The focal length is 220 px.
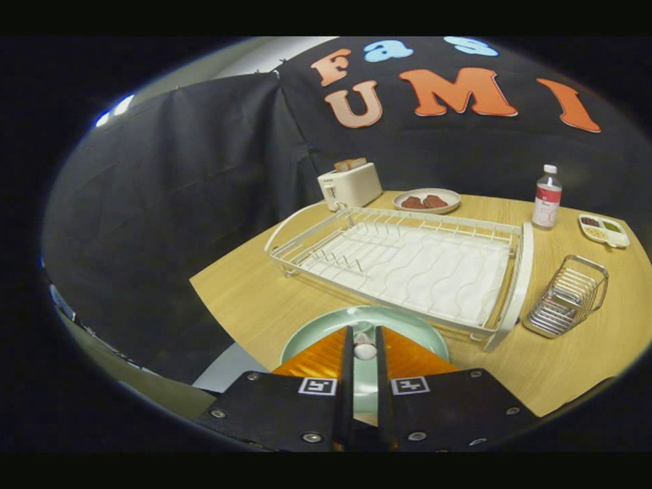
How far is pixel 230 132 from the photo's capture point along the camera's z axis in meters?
0.90

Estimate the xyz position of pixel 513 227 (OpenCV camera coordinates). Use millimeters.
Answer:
(306, -36, 272)

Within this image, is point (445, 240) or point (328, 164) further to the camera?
point (328, 164)

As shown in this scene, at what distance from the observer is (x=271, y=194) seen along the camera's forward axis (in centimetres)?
113.2

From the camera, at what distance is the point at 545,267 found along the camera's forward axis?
24.7 cm

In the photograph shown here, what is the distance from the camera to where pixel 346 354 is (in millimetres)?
103

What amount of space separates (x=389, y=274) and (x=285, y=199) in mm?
904

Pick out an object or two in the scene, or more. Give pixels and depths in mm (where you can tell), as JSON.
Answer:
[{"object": "worktop", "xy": [242, 299], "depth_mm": 472}, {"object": "green plate", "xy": [324, 333]}, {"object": "dish rack", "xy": [405, 265], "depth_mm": 391}, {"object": "spoon", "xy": [365, 350], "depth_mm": 118}, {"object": "basket", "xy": [567, 296]}]

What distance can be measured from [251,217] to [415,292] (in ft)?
3.18

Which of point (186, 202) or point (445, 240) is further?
point (186, 202)

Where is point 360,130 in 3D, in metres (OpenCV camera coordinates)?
(0.129, -0.555, 0.821)

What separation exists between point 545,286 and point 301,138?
3.914 feet

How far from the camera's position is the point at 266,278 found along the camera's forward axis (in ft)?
1.71

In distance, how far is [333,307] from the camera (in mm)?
363

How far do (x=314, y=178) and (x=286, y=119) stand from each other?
1.350 feet

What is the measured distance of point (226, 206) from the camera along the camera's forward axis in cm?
100.9

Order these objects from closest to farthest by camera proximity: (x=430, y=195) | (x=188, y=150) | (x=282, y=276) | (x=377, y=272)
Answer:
(x=377, y=272) → (x=282, y=276) → (x=430, y=195) → (x=188, y=150)

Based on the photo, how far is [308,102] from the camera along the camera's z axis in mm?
902
